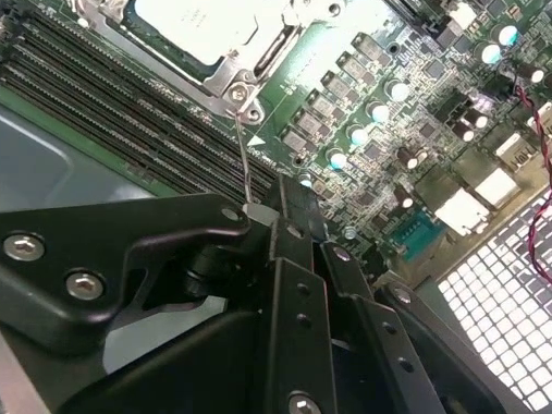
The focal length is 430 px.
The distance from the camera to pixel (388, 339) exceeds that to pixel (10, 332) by 2.2 centimetres.
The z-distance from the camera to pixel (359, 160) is 22.2 centimetres.
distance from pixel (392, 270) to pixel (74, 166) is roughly 17.6 centimetres
